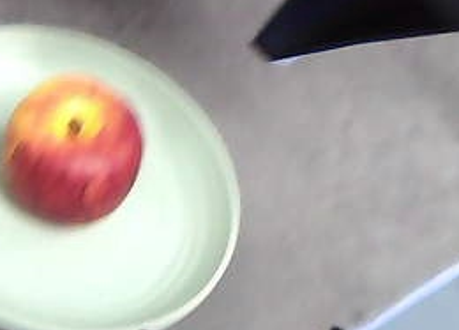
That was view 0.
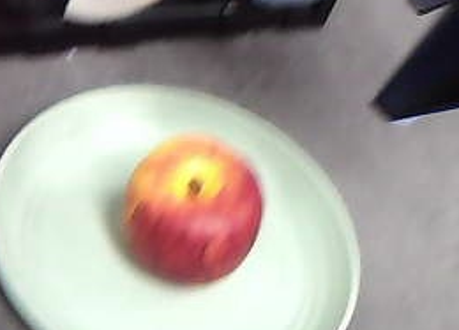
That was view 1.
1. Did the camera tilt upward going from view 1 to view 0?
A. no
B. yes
A. no
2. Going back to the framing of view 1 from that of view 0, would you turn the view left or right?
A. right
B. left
B. left
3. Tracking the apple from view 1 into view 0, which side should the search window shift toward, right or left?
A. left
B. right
A. left
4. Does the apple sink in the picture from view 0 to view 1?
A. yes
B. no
A. yes
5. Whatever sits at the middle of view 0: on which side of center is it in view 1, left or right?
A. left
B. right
B. right
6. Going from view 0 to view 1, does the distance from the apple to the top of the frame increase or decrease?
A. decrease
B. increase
B. increase
